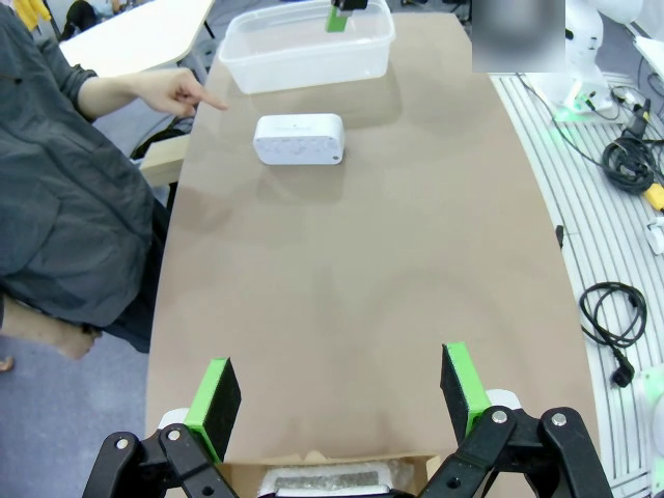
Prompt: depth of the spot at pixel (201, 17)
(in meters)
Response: 0.939 m

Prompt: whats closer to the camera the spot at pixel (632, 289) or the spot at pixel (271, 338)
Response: The spot at pixel (271, 338)

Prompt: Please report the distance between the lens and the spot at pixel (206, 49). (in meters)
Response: 1.666 m

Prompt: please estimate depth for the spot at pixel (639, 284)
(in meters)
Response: 0.565 m

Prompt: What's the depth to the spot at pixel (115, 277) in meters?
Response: 0.576 m

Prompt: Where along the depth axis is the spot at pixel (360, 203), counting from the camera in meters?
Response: 0.551 m

